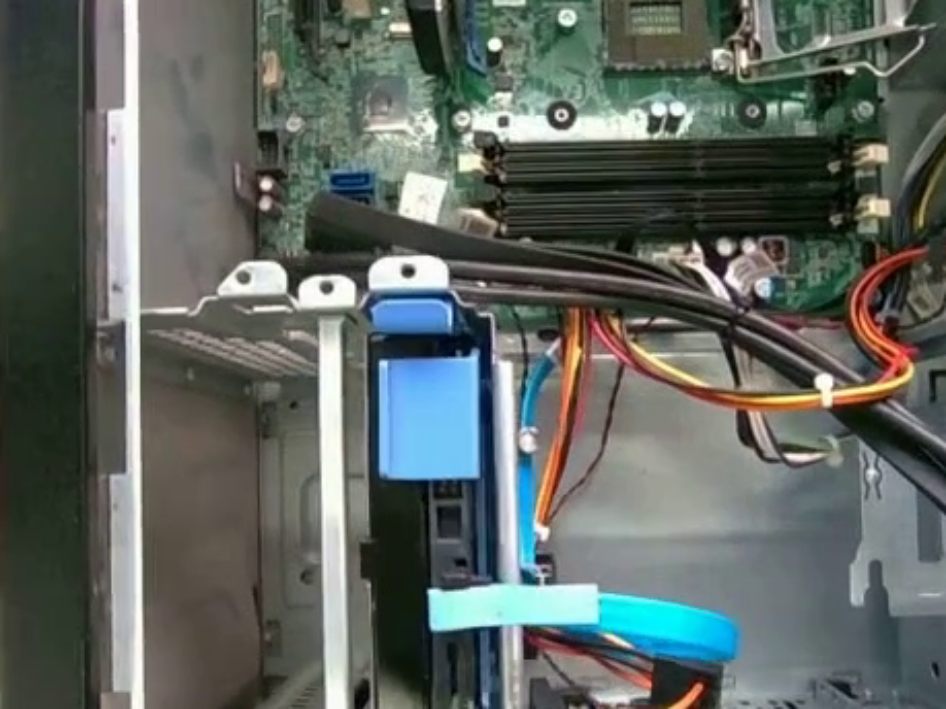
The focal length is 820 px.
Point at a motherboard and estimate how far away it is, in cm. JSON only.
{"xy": [518, 87], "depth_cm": 32.1}
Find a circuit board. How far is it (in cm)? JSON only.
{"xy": [349, 108], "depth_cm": 32.1}
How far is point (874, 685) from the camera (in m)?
0.325
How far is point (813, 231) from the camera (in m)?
0.317
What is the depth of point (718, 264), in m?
0.313
